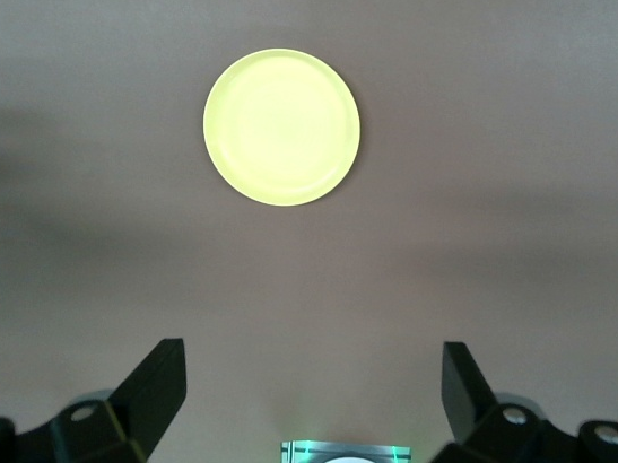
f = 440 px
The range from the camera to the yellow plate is fifty-three centimetres.
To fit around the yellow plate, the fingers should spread nineteen centimetres.
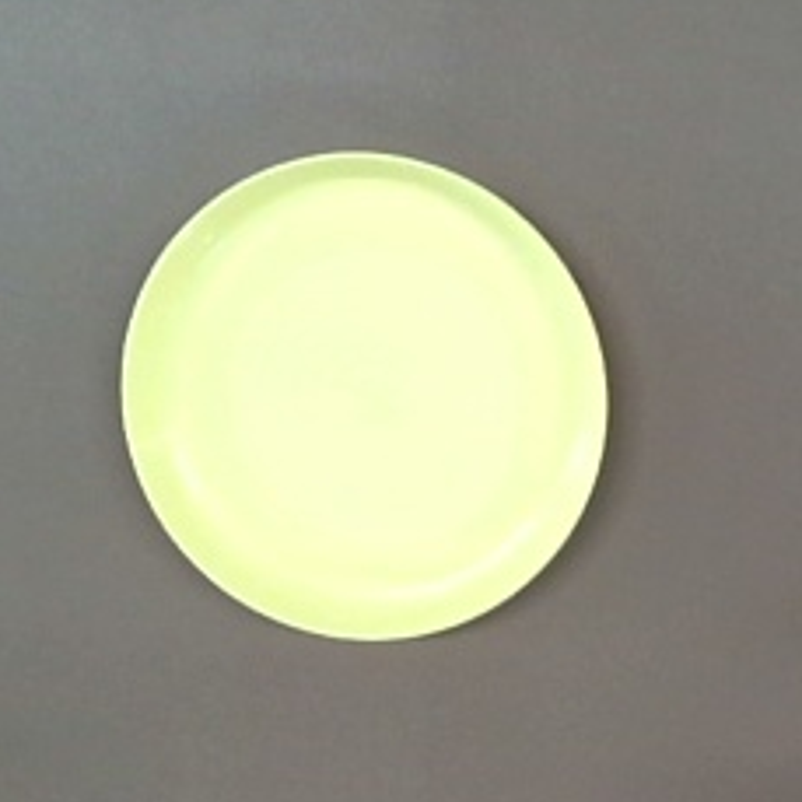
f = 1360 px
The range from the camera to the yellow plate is fifty-three centimetres.
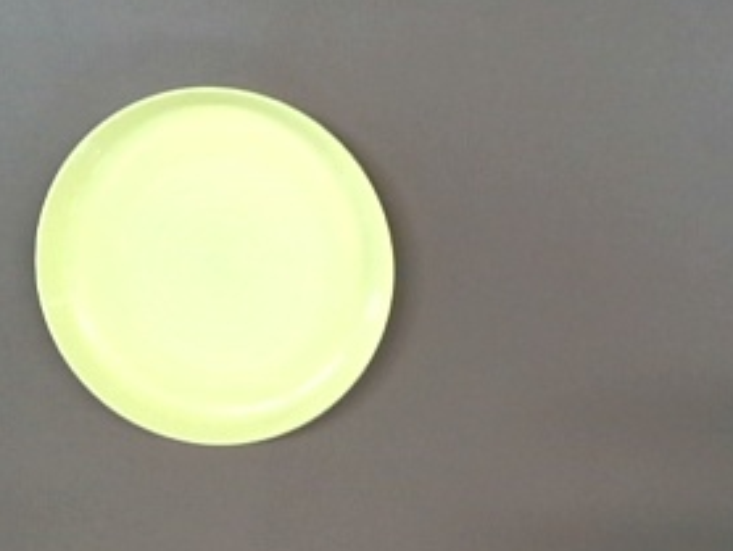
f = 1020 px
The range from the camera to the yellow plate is fifty-four centimetres.
